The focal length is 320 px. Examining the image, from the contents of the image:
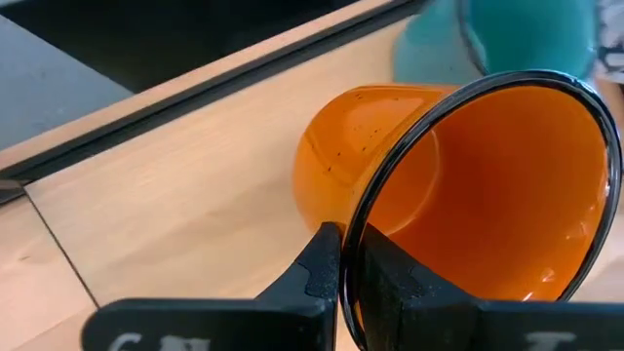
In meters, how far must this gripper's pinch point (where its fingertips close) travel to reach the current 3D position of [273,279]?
0.154

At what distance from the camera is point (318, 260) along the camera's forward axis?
7.5 cm

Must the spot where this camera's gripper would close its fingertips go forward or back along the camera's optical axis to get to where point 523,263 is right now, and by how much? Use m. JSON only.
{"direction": "forward", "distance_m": 0.022}

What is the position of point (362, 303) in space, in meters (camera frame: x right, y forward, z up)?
(0.013, 0.087, -0.035)

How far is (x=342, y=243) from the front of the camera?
9.0 cm

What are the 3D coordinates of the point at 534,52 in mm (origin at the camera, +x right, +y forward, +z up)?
(156, 221, 90)

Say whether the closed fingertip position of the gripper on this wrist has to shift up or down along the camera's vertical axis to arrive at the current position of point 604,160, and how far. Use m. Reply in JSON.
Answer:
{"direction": "up", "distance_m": 0.026}

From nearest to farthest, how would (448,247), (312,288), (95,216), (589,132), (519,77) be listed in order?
(312,288), (519,77), (589,132), (448,247), (95,216)

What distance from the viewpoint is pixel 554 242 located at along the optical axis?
0.127 meters

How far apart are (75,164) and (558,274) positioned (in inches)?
10.83

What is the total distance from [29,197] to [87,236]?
42 mm

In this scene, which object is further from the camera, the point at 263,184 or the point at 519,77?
the point at 263,184

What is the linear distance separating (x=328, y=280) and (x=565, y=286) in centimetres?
11.1

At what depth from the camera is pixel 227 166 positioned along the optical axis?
0.775ft

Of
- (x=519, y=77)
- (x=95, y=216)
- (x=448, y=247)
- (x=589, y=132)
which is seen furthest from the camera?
(x=95, y=216)

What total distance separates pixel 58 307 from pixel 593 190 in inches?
13.45

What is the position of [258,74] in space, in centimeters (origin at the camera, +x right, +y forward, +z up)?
(-4.4, 24.7, 8.2)

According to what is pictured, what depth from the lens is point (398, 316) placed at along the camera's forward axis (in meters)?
0.061

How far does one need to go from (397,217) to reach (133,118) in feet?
0.648

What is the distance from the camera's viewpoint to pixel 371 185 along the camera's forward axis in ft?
0.280

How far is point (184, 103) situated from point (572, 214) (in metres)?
0.237

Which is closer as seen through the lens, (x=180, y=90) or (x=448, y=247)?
(x=448, y=247)

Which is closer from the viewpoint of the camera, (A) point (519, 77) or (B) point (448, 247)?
(A) point (519, 77)

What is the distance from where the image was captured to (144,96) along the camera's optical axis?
238 millimetres

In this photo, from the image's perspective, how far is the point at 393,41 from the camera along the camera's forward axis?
0.274 meters

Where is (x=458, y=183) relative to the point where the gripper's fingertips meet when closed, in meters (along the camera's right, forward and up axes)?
(0.061, 0.046, 0.017)

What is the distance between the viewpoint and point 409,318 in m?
0.055
